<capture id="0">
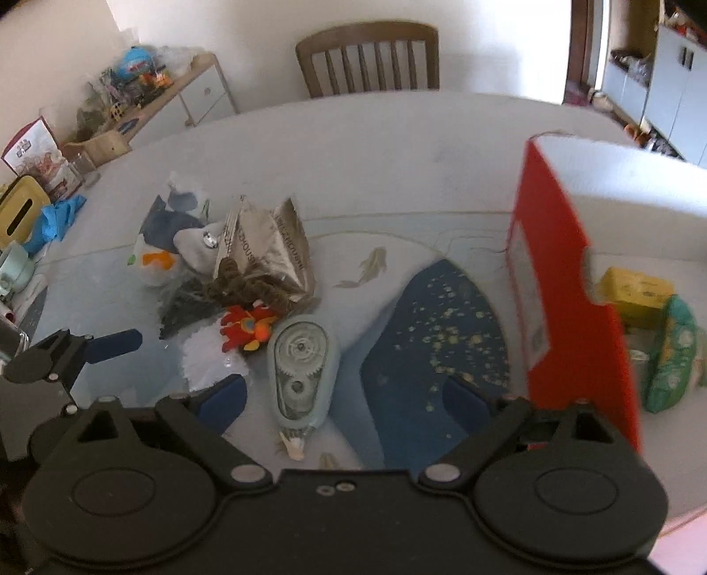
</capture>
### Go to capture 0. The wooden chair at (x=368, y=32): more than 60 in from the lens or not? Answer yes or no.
no

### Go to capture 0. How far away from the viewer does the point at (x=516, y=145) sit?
12.6 in

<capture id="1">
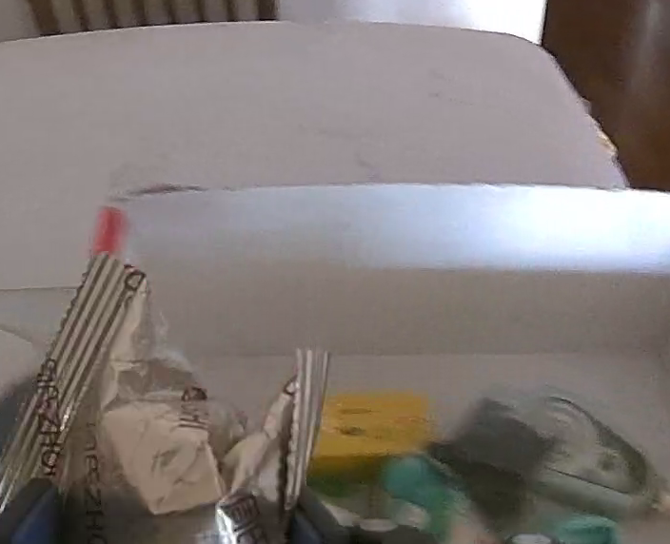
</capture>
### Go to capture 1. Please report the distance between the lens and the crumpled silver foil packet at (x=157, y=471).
4.6 in

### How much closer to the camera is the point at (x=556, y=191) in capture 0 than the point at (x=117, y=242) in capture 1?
5.4 in

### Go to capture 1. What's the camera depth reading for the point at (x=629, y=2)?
87.3 in

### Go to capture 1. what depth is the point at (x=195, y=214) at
11.1 in

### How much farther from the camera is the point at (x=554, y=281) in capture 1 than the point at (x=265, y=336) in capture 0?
3.6 in

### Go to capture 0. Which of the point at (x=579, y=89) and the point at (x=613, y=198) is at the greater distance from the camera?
the point at (x=579, y=89)

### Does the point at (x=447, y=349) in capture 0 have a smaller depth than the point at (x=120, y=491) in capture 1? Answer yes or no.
no

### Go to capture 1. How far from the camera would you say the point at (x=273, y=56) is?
21.2 in

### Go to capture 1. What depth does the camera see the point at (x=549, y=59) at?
21.4 in

